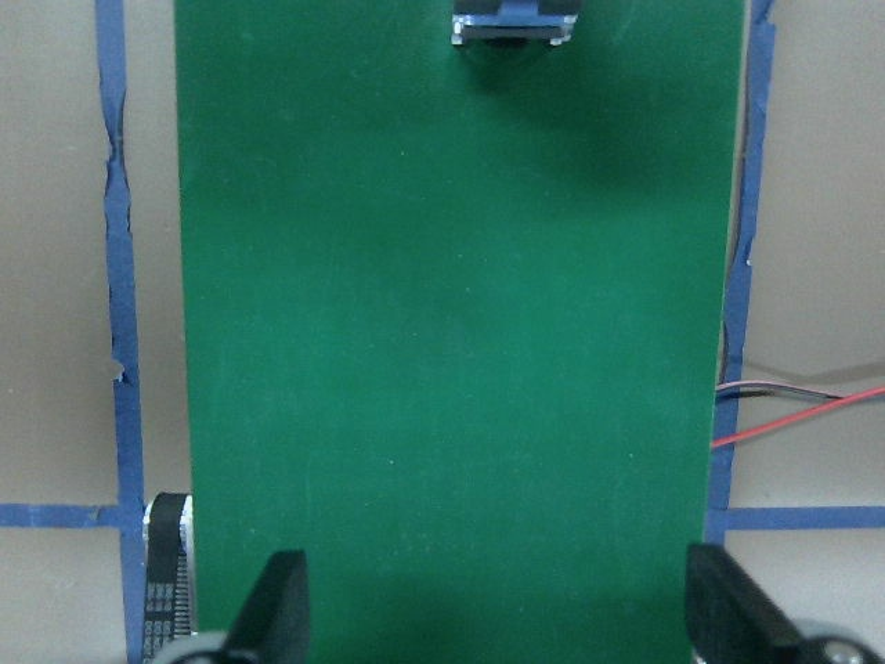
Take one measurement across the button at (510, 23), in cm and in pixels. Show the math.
Physical size ≈ 3.1 cm
Opposite edges: (452, 23), (575, 23)
Size in the image = 575 - 452 = 123 px
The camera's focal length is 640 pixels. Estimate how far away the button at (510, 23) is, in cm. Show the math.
Depth = focal length × physical size / size in the image = 640 × 3.1 / 123 = 16.1 cm
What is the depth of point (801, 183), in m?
0.245
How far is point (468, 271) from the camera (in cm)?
17.7
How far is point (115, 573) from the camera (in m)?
0.262
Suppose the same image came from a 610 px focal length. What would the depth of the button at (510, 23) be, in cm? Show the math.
Depth = focal length × physical size / size in the image = 610 × 3.1 / 123 = 15.4 cm
